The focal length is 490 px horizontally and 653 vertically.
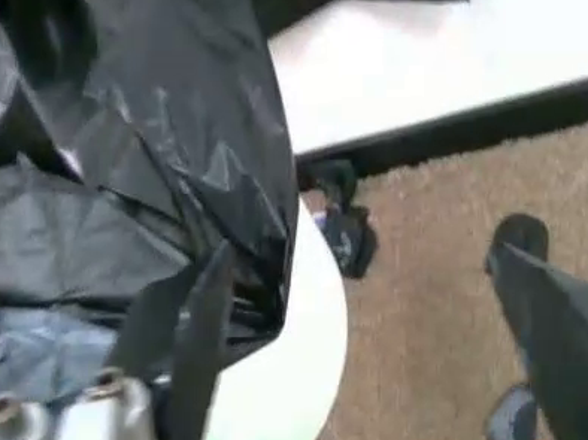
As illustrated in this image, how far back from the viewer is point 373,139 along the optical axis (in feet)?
2.09

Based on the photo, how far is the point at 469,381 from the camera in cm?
50.1

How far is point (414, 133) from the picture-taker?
0.62 meters

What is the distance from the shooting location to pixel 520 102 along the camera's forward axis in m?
0.58

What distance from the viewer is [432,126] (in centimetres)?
61.4

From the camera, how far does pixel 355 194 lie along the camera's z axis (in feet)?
2.19

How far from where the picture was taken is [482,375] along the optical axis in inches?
19.66

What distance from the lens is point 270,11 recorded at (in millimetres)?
506

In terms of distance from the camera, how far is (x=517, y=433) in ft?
1.50
